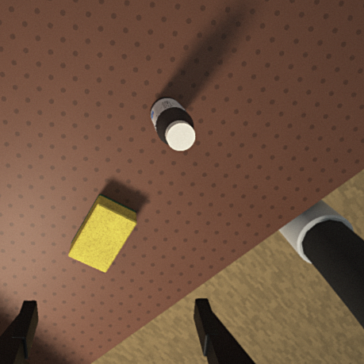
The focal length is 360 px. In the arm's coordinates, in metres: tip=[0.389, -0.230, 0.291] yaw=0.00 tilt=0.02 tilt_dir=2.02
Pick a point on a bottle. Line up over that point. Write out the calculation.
Bottle: at (173, 124)
Spot straight below the gripper: (118, 120)
Offset right in the picture ≈ 0.058 m
Offset up in the picture ≈ 0.025 m
Picture right, in the arm's axes = (cos(yaw), sin(yaw)) = (cos(0.00), sin(0.00)) = (1.000, 0.000)
Picture up, in the arm's axes = (-sin(yaw), cos(yaw)) = (0.000, 1.000)
Move = offset right × picture right + offset up × picture up = 0.058 × (1.000, 0.000) + 0.025 × (0.000, 1.000) = (0.058, 0.025) m
Target = tip + move = (0.389, -0.230) + (0.058, 0.025) = (0.447, -0.205) m
Length of the move = √(0.058² + 0.025²) = 0.063 m
Lined up already (within 0.02 m)? 0.063 ≥ 0.02, so no
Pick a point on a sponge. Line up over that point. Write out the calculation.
Sponge: at (102, 233)
Spot straight below the gripper: (118, 120)
Offset right in the picture ≈ -0.023 m
Offset up in the picture ≈ -0.159 m
Picture right, in the arm's axes = (cos(yaw), sin(yaw)) = (cos(0.00), sin(0.00)) = (1.000, 0.000)
Picture up, in the arm's axes = (-sin(yaw), cos(yaw)) = (0.000, 1.000)
Move = offset right × picture right + offset up × picture up = -0.023 × (1.000, 0.000) + (-0.159) × (0.000, 1.000) = (-0.023, -0.159) m
Target = tip + move = (0.389, -0.230) + (-0.023, -0.159) = (0.366, -0.389) m
Length of the move = √((-0.023)² + (-0.159)²) = 0.161 m
Lined up already (within 0.02 m)? 0.161 ≥ 0.02, so no
